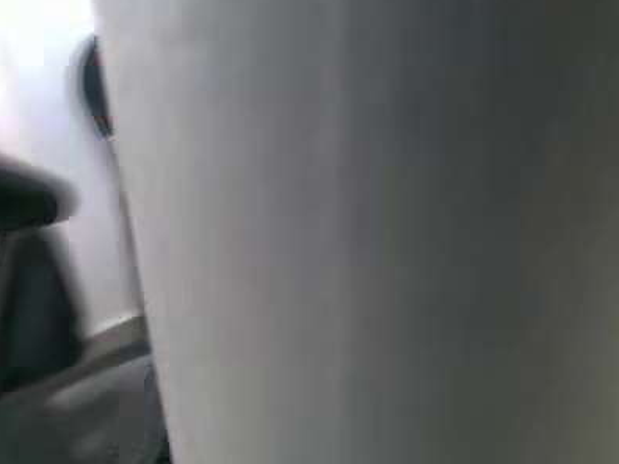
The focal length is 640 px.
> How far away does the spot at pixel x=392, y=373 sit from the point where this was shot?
about 52 millimetres
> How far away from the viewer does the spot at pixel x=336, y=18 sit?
about 45 millimetres
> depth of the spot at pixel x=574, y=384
about 52 millimetres
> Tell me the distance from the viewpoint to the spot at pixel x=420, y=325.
about 51 millimetres
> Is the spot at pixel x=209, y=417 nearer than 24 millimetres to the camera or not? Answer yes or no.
no
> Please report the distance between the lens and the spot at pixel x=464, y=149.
about 46 millimetres
